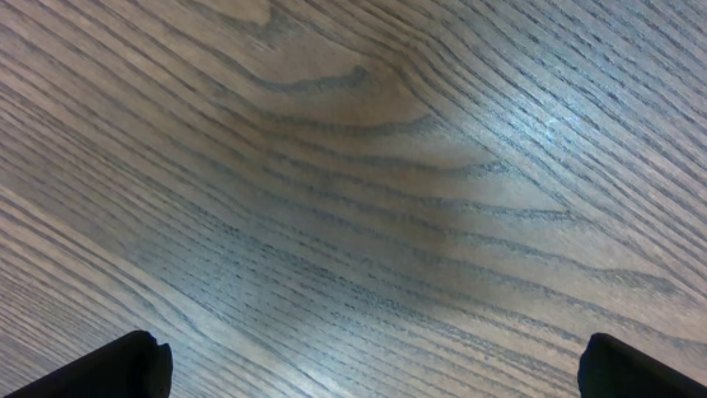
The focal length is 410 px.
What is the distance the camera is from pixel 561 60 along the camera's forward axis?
0.14 m

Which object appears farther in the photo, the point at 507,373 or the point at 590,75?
the point at 507,373

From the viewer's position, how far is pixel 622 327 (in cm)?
16.7

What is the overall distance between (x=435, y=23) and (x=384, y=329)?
123 millimetres

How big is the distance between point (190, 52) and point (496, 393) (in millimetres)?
190

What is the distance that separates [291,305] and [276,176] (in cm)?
5.7

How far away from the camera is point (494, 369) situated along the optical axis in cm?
17.7

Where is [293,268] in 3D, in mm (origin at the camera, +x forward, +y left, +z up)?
(174, 25, -30)

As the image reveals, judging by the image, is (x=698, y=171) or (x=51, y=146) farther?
(x=51, y=146)

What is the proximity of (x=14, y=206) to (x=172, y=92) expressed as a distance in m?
0.09

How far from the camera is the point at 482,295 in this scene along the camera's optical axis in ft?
0.55

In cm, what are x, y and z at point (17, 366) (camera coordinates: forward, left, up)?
(20.0, 16.5, -8.2)

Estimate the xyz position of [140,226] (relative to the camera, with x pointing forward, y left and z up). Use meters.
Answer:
(0.175, 0.090, -0.012)

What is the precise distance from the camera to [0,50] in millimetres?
162

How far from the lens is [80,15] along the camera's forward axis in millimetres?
156

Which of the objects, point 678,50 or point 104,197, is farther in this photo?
point 104,197

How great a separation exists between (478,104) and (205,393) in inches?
7.00

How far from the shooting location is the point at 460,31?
0.14m

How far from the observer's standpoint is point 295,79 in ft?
0.51

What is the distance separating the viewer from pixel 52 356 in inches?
7.75

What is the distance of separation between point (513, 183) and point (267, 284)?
0.11 metres
